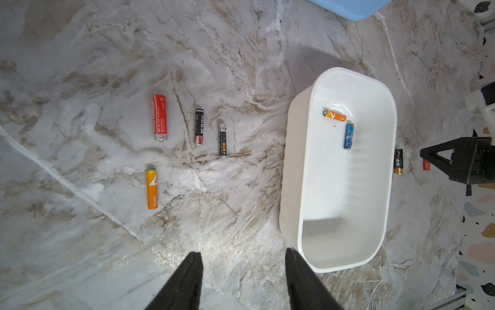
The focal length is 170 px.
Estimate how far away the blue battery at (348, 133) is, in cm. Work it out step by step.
Physical span ≈ 4.3 cm
Edges: (347, 149), (350, 123)
Span in the image = √((350 − 347)² + (149 − 123)²) = 26 px
Depth = focal length × physical span / span in the image = 170 × 4.3 / 26 = 28.1 cm
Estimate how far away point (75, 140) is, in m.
0.180
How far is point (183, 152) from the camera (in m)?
0.218
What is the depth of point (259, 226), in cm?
26.2
